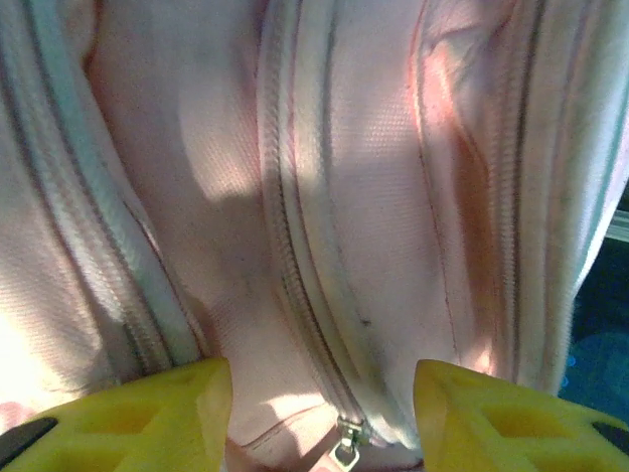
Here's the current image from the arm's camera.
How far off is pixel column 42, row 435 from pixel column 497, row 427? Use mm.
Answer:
Approximately 76 mm.
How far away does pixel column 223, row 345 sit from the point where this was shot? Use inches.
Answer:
Somewhere near 3.7 in.
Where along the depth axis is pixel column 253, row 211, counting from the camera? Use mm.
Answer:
88 mm from the camera.
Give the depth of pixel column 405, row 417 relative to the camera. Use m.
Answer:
I'd say 0.110 m.
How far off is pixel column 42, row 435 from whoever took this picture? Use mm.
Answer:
Pixel column 42, row 435 sits about 60 mm away.
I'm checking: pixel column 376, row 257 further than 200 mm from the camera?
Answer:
no
